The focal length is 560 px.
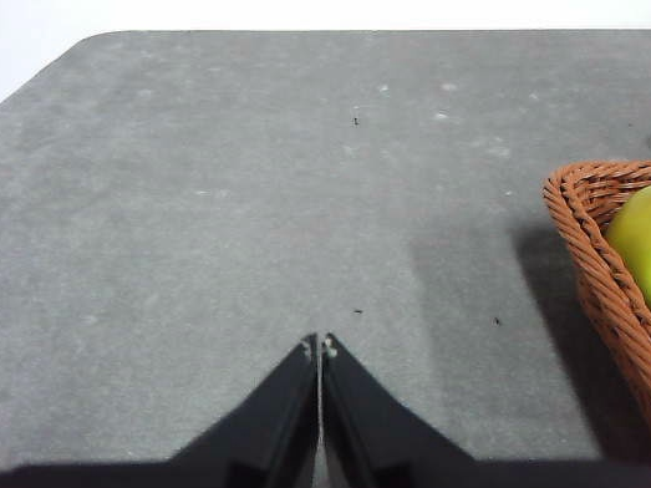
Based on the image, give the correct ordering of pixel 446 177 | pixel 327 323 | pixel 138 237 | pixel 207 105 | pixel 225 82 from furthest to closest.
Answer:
1. pixel 225 82
2. pixel 207 105
3. pixel 446 177
4. pixel 138 237
5. pixel 327 323

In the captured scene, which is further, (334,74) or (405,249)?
(334,74)

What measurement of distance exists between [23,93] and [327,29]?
1.199ft

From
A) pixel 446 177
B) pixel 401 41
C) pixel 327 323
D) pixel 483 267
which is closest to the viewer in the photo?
pixel 327 323

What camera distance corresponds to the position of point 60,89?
1.863 ft

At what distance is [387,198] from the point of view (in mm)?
397

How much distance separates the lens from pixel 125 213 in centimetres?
38.5

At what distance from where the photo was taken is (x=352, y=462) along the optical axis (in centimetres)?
8.8

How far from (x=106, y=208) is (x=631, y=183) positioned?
32.5 cm

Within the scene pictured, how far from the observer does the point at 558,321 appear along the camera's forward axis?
0.299 m

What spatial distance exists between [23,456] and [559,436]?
0.227m

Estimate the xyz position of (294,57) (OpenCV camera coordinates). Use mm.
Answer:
(-35, -210, 636)

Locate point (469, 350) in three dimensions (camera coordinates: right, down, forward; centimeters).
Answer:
(7.2, 5.3, 28.3)

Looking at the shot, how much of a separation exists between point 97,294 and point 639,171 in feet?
0.989

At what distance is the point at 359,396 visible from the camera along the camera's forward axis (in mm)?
98

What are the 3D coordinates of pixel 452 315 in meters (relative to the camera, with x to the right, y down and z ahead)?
(0.068, 0.038, 0.303)

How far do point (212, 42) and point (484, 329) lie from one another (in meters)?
0.530

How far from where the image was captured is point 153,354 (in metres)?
0.283

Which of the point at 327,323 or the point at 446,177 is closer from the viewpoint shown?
the point at 327,323

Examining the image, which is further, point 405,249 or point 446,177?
point 446,177

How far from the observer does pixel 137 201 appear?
1.300ft

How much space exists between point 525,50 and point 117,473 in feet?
2.249

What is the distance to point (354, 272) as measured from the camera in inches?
13.08
